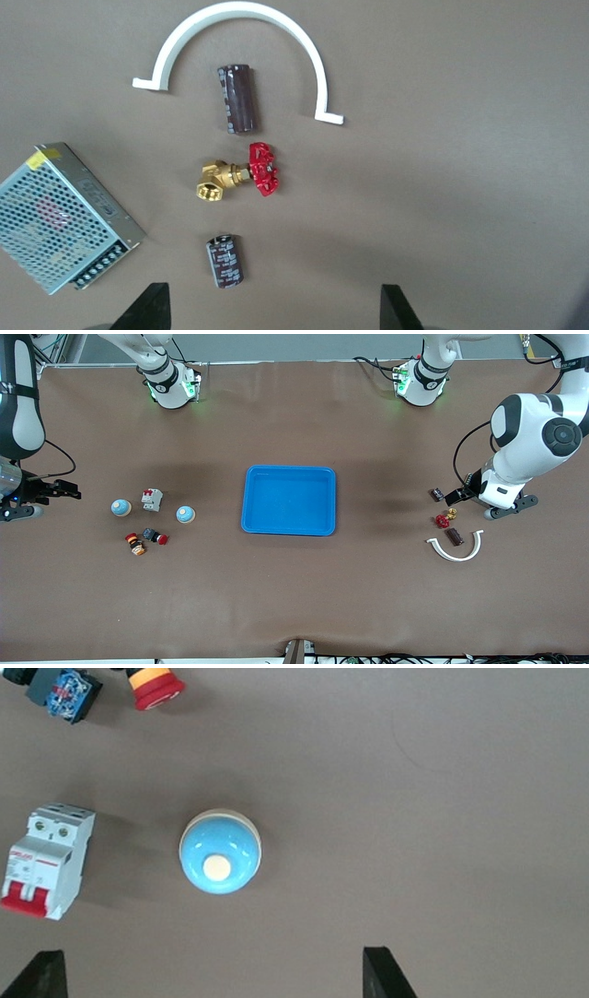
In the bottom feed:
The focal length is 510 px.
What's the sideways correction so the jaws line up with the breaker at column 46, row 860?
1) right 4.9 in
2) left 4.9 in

2) left 4.9 in

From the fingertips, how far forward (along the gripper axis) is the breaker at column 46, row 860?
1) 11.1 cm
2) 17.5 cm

2) 17.5 cm

